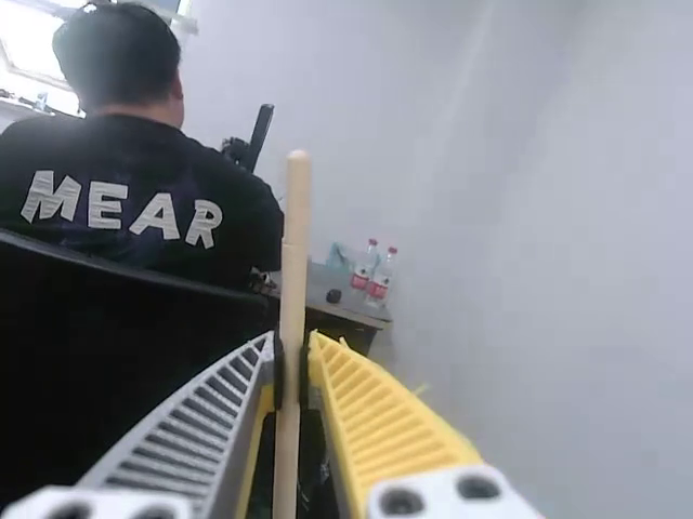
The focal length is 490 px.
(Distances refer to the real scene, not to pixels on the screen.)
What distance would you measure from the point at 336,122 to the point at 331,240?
44.6 centimetres

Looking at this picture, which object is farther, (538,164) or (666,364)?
(538,164)

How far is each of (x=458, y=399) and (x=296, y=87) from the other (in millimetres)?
1237

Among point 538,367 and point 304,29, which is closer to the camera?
point 538,367

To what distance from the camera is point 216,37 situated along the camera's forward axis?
5.987 ft

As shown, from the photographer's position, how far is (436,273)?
5.264 ft

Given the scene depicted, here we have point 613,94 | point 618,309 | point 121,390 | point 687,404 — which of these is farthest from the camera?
point 613,94

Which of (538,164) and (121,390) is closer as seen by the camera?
(121,390)

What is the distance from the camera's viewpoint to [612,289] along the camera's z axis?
0.92 meters

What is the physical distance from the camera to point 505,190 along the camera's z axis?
4.449 feet

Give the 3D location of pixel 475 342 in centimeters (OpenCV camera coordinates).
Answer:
(37.3, 23.4, 129.7)

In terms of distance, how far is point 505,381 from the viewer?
114.7cm

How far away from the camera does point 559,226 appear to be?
1.11 m

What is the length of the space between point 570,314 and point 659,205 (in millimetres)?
265

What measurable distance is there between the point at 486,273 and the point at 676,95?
59.5cm

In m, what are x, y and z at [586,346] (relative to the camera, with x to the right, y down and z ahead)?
(0.481, 0.178, 0.944)

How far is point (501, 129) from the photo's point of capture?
1.45 meters

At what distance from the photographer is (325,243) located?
1910 millimetres

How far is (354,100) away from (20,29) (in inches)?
50.63

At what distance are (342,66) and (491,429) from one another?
133.5 centimetres

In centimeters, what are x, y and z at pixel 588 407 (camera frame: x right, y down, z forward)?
(46.3, 28.0, 90.0)

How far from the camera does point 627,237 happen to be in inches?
36.20

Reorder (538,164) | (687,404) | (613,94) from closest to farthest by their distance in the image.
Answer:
(687,404)
(613,94)
(538,164)
